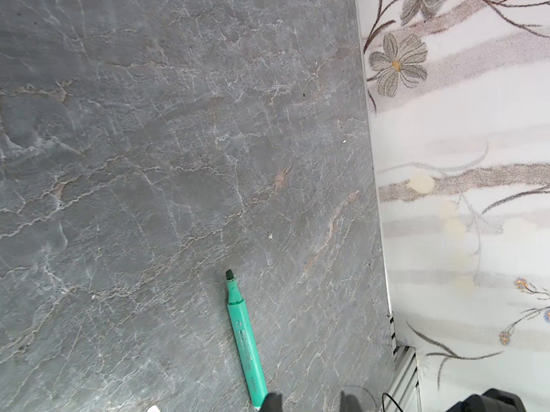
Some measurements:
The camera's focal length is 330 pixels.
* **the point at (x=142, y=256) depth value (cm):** 22.9
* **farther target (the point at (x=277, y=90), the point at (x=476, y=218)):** point at (x=476, y=218)
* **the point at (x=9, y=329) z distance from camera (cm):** 17.7
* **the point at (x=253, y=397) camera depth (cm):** 28.3
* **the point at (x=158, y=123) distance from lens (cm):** 24.6
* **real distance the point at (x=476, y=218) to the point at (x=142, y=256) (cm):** 52.9
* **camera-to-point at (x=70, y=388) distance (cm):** 19.3
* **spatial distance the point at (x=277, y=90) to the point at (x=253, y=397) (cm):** 27.7
